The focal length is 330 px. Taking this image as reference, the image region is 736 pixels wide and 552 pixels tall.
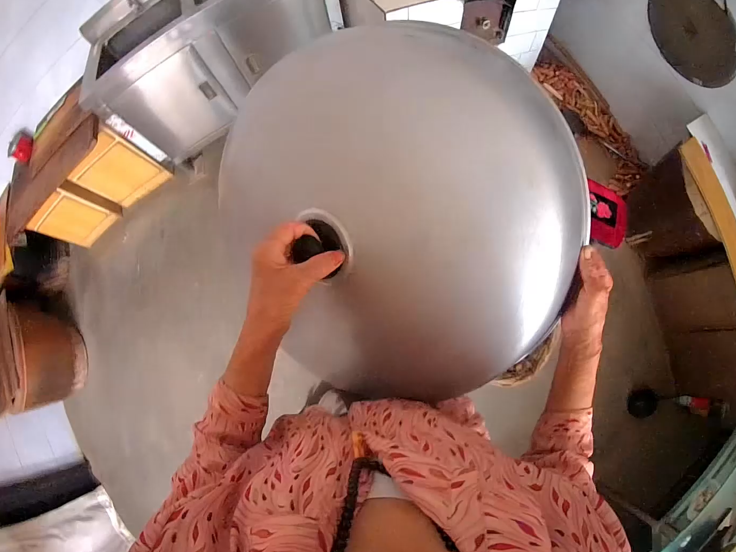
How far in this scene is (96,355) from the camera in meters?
1.374

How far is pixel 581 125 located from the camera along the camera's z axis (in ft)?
4.224

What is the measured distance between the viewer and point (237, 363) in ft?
0.969

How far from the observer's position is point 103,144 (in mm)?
909

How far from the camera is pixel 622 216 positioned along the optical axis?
101.7 centimetres

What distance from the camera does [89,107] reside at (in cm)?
74.9

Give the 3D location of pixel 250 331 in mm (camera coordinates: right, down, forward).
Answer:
(-110, 53, 293)

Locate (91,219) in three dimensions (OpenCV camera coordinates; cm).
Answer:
(-155.6, -29.3, 134.2)

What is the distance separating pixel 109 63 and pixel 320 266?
3.964ft

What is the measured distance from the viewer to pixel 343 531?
0.517 ft

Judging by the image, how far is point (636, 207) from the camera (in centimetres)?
115.9

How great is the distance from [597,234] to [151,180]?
6.614 ft

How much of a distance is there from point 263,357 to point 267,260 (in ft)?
0.312

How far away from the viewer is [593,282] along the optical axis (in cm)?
31.1

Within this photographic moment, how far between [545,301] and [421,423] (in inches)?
7.12

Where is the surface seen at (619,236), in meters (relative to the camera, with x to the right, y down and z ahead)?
(1.000, -0.142, 1.019)
